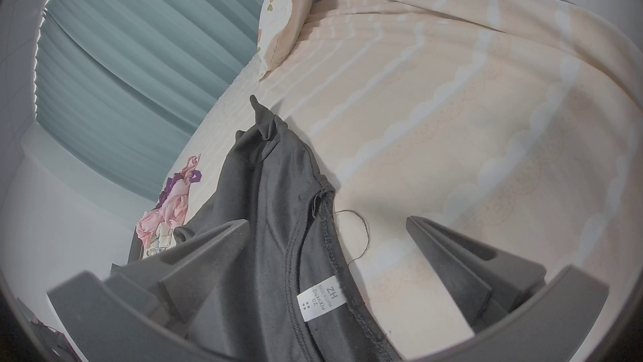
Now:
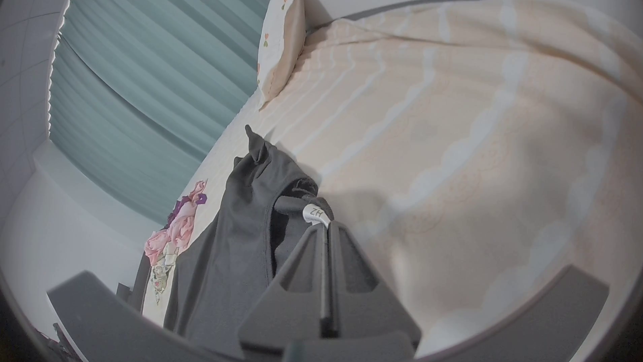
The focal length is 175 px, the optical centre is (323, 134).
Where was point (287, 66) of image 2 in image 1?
[293, 34]
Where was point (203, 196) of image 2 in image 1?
[197, 173]
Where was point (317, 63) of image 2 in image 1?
[329, 31]
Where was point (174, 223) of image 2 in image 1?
[167, 203]
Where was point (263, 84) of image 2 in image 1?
[265, 52]
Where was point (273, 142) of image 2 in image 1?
[282, 116]
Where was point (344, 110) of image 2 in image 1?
[376, 84]
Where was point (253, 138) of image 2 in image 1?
[259, 110]
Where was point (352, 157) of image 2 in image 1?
[396, 139]
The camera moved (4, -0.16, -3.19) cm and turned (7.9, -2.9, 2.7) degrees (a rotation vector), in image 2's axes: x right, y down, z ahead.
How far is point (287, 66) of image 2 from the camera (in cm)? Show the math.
Same point in image 1: (293, 34)
Lens distortion: too large to triangulate
Estimated depth ≈ 52.4 cm
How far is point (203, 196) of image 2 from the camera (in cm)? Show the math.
Same point in image 1: (197, 173)
Lens distortion: too large to triangulate
Estimated depth ≈ 51.1 cm
